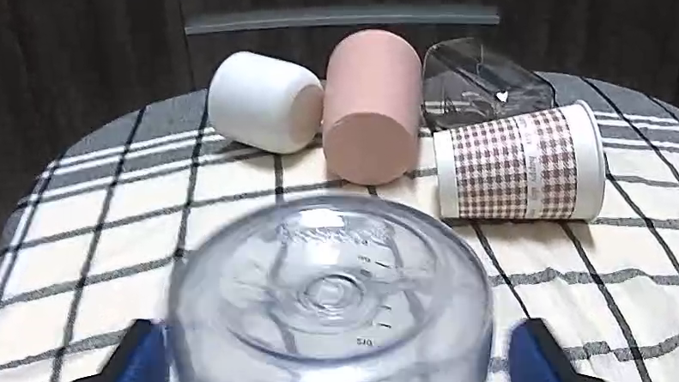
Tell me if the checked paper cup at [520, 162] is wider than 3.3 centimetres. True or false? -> True
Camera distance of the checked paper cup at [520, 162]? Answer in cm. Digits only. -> 27.4
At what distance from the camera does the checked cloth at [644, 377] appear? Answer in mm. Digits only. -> 205
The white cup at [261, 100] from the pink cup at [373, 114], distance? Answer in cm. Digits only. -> 8.6
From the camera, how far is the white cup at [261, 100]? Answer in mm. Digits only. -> 354
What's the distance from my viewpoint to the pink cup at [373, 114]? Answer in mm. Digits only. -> 313
